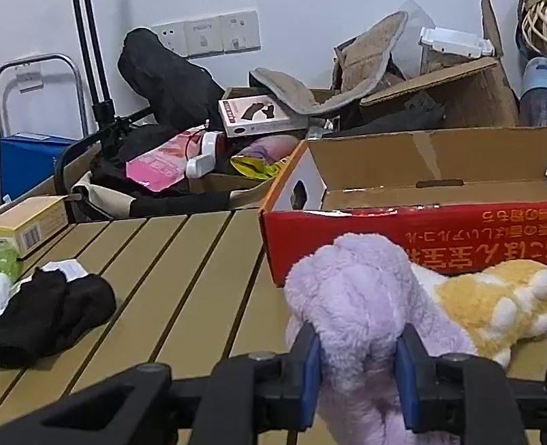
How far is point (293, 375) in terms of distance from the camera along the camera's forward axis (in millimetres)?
104

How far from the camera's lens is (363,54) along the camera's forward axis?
0.794 metres

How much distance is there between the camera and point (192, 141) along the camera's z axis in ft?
2.840

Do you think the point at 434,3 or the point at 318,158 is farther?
the point at 434,3

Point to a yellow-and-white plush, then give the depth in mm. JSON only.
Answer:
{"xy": [508, 306], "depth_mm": 281}

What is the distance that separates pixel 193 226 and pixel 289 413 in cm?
53.2

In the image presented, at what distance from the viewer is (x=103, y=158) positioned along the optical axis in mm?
797

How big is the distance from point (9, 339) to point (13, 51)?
1.114 metres

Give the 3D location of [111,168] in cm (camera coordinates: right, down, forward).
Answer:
(-26.6, -8.5, 79.8)

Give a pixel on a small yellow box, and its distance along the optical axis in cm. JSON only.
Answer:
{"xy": [23, 222], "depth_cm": 60.9}

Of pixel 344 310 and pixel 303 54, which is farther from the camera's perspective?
pixel 303 54

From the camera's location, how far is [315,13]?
1.065 m

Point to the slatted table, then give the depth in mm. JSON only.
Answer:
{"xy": [201, 291], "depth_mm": 469}

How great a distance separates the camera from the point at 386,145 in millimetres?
604

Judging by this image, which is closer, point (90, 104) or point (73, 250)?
point (73, 250)

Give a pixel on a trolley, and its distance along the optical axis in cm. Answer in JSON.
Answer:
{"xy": [82, 24], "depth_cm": 89.3}

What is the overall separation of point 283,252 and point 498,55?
0.522m

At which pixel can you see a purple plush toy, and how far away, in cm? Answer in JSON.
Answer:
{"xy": [364, 298], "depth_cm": 13.6}

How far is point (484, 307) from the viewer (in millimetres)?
282

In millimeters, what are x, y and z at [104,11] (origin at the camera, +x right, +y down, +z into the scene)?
(-433, -505, 1133)

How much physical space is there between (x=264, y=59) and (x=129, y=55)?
312 mm

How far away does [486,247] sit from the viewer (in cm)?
39.0

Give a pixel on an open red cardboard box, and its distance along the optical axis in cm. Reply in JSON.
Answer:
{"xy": [452, 222], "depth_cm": 38.6}
